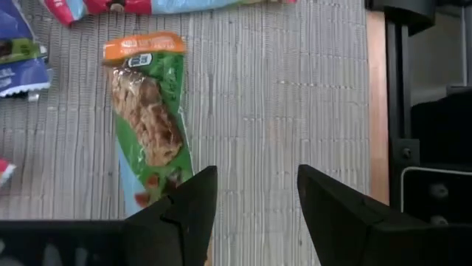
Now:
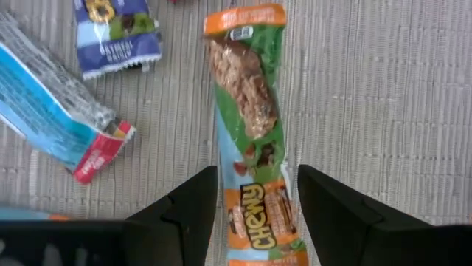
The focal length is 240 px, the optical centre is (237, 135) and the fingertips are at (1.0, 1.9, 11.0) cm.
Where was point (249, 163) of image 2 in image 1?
[153, 193]
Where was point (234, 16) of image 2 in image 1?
[133, 44]
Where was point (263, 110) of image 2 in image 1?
[166, 137]
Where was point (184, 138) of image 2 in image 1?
[86, 171]
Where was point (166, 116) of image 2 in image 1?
[63, 147]
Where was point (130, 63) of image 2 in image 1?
[8, 93]
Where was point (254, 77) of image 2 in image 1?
[153, 105]
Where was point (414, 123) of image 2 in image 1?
[319, 141]
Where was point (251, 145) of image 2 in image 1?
[153, 174]
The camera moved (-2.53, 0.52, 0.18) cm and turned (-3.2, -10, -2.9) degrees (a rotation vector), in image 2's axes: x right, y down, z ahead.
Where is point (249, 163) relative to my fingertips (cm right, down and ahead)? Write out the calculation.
Same point in image 1: (153, 193)
Lens distortion: small
Corrected for the turn = (153, 193) rotated by (3.2, 10, 2.9) degrees = (196, 174)
Disparity in x = 196 - 249 = -53 px
Pixels from centre = 196 - 237 = -41 px
Depth = (focal length · move right - pixels from centre · move ahead) / disparity = (240 · (-2.53) - (-41) · 0.18) / (-53) = (-607.2 - (-7.38)) / (-53) = -599.82 / (-53) = 11.3 cm
Right of the camera = (x - centre x) · depth / focal length = (249 - 237) · 11.3 / 240 = 0.6 cm
Down from the camera = (y - centre y) · depth / focal length = (163 - 135) · 11.3 / 240 = 1.3 cm
Offset = (right, down, depth) - fingertips = (0.6, 1.3, 11.3) - (1.0, 1.9, 11.0) = (-0.4, -0.6, 0.3) cm
Would closing now pinch that exact spot? maybe
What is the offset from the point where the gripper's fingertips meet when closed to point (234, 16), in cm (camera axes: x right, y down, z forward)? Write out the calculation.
Same point in image 1: (133, 44)
Lens distortion: small
Corrected for the turn = (133, 44) rotated by (3.2, 10, 2.9) degrees = (183, 30)
Disparity in x = 183 - 234 = -51 px
Pixels from centre = 183 - 237 = -54 px
Depth = (focal length · move right - pixels from centre · move ahead) / disparity = (240 · (-2.53) - (-54) · 0.18) / (-51) = (-607.2 - (-9.72)) / (-51) = -597.48 / (-51) = 11.7 cm
Right of the camera = (x - centre x) · depth / focal length = (234 - 237) · 11.7 / 240 = -0.1 cm
Down from the camera = (y - centre y) · depth / focal length = (16 - 135) · 11.7 / 240 = -5.8 cm
Offset = (right, down, depth) - fingertips = (-0.1, -5.8, 11.7) - (1.0, 1.9, 11.0) = (-1.1, -7.7, 0.7) cm
Would closing now pinch that exact spot? no
